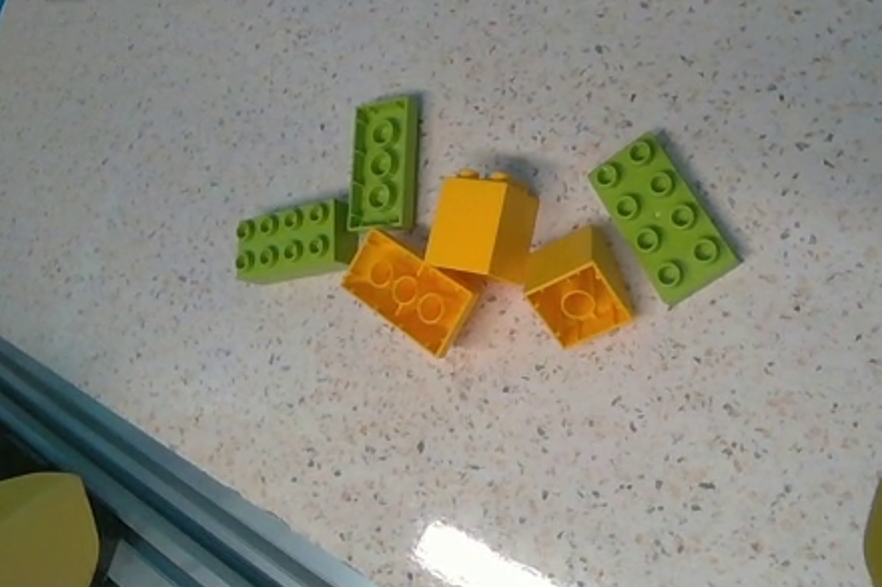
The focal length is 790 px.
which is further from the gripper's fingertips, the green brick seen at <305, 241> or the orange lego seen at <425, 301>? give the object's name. The green brick
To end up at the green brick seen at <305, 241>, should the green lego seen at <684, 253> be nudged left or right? Left
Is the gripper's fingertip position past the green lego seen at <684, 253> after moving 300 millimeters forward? Yes
